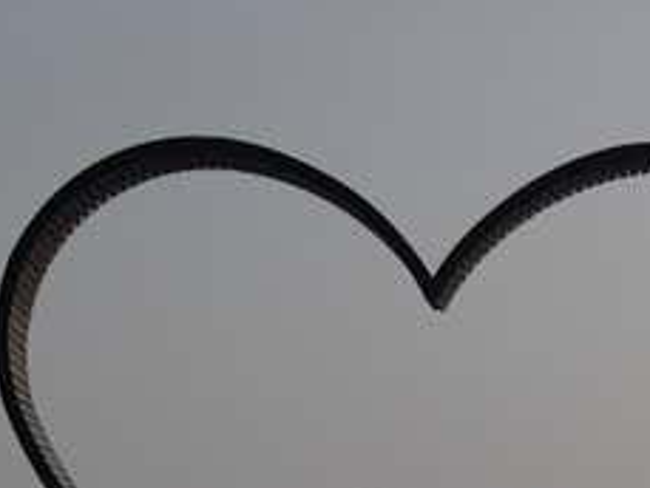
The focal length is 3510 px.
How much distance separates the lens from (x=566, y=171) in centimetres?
1944

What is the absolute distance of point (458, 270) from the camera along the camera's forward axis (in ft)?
64.9

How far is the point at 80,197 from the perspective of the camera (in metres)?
19.3

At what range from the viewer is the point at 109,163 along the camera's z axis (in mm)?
19250

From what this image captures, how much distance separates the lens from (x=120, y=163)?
1925 cm

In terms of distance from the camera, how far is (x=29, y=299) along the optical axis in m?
19.6
